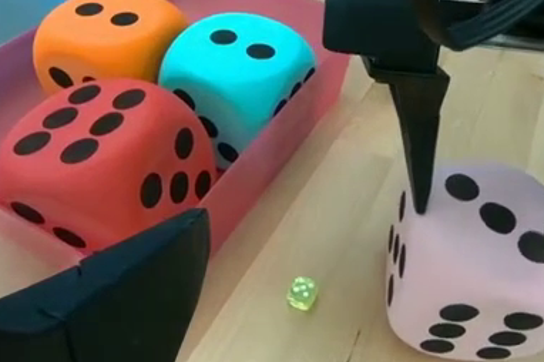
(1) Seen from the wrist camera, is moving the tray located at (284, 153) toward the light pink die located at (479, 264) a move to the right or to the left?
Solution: Right
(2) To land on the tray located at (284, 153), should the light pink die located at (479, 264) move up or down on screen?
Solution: Up
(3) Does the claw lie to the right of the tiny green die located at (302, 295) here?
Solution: Yes
